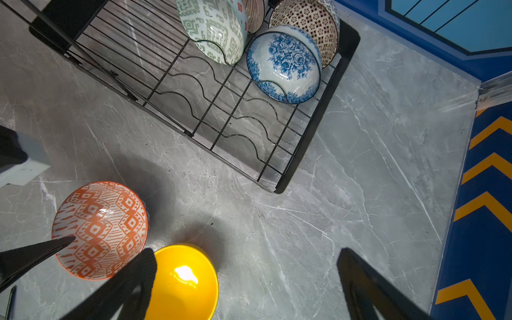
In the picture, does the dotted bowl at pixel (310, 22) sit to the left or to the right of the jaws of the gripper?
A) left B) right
B

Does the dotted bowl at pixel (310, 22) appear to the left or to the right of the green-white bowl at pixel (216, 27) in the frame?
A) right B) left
A

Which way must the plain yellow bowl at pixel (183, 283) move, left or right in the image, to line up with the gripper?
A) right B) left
A

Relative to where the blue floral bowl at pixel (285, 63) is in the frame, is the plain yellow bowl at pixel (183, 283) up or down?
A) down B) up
A

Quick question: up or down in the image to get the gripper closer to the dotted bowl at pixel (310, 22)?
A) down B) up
B

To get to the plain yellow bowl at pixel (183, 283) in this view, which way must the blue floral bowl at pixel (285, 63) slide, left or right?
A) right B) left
B

